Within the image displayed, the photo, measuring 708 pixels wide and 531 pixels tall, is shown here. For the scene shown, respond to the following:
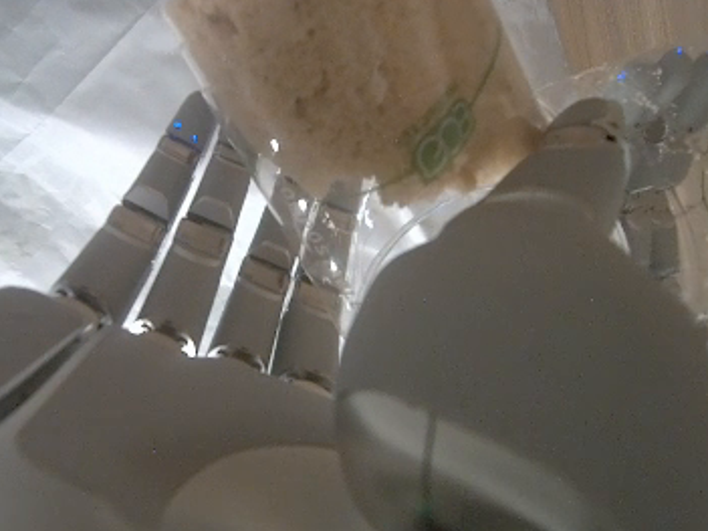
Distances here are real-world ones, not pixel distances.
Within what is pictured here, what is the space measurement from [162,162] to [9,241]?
625 millimetres

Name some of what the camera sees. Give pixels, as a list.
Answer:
- sugar-filled cup (345, 49)

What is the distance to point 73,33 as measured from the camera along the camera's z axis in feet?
1.41

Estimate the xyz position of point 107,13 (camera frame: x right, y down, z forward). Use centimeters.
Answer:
(-26.3, -25.0, 43.1)

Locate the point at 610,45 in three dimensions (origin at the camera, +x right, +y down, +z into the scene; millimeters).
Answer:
(244, -202, 503)

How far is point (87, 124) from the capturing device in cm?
47.0

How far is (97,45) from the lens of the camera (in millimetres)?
440

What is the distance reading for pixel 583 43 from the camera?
551 millimetres

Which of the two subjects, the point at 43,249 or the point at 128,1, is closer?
the point at 128,1

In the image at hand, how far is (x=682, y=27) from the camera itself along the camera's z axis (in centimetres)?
39.8

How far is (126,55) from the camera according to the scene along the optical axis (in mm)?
452

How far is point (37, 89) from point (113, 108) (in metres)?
0.08

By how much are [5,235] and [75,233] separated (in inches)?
3.73

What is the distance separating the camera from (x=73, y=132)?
1.551 feet

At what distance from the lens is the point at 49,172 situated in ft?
1.74

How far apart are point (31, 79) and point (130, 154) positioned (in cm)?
12.7
